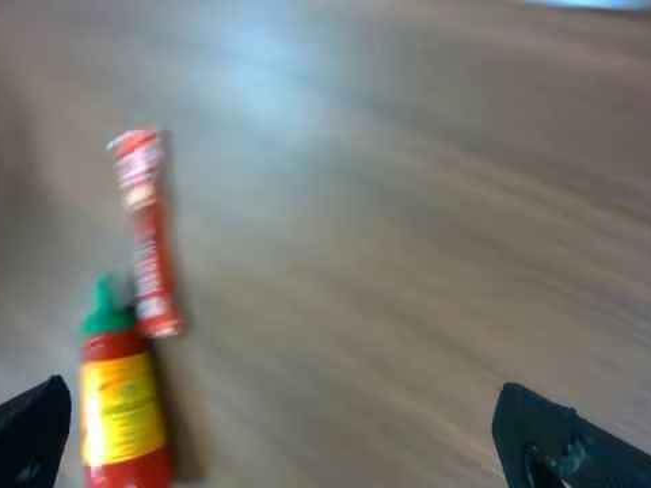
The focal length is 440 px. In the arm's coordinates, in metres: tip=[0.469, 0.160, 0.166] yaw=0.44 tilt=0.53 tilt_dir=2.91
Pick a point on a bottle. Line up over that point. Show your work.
Bottle: at (125, 449)
Where the gripper would land: (411, 272)
Gap right in the image ~ -0.187 m
Gap up in the image ~ -0.137 m
Image right, in the arm's axes = (cos(yaw), sin(yaw)) = (cos(0.44), sin(0.44)) = (0.905, 0.426)
Image up, in the arm's axes = (-sin(yaw), cos(yaw)) = (-0.426, 0.905)
Move = gap right * image right + gap up * image up = -0.187 * (0.905, 0.426) + (-0.137) * (-0.426, 0.905) = (-0.111, -0.204) m
Goal = tip + move = (0.469, 0.160) + (-0.111, -0.204) = (0.358, -0.044) m
Distance to move = sqrt((-0.111)**2 + (-0.204)**2) = 0.232 m
Lined up before moving (within 0.02 m)? 0.232 >= 0.02, so no
